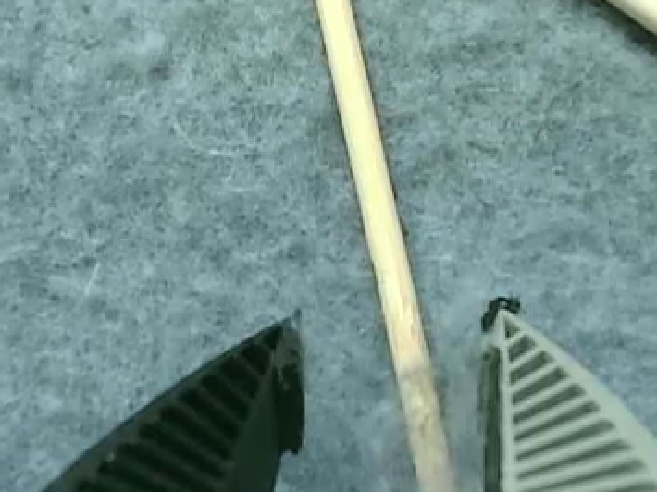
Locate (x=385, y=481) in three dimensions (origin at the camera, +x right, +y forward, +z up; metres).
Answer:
(0.009, 0.134, -0.037)

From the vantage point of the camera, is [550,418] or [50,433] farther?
[50,433]

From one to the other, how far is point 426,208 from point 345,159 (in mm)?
16

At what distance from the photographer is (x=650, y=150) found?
0.430 ft

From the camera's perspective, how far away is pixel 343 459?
0.444ft

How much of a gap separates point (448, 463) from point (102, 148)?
7.8 cm

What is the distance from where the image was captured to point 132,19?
0.145 meters

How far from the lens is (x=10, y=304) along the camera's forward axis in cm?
14.5

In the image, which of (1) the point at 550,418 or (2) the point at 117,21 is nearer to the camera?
(1) the point at 550,418

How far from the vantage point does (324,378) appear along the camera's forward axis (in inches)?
5.37

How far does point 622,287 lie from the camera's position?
0.428 feet

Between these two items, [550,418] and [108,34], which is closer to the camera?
[550,418]

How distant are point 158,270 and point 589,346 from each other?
0.233ft

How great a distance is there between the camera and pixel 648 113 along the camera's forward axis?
13.2 centimetres

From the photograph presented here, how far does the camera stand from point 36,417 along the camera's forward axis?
5.63 inches

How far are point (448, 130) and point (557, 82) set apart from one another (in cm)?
1.9

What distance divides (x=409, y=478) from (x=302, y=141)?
5.7 cm

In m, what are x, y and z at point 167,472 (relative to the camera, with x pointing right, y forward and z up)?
(-0.018, 0.095, -0.025)

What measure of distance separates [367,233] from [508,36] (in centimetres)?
4.0

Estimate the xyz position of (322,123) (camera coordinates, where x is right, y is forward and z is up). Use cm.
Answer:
(-0.1, 13.9, 2.1)

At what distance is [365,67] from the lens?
0.455ft
